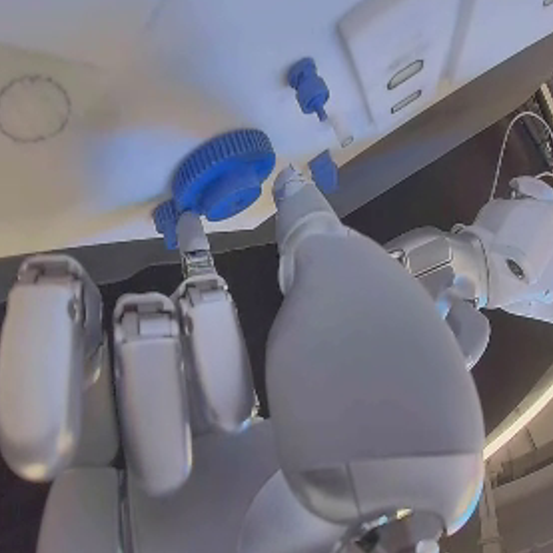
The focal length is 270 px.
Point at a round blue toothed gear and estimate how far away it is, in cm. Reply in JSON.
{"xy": [224, 176], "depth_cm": 13.2}
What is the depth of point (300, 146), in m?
0.181
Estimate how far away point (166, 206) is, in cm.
15.5
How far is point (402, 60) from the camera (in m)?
0.115
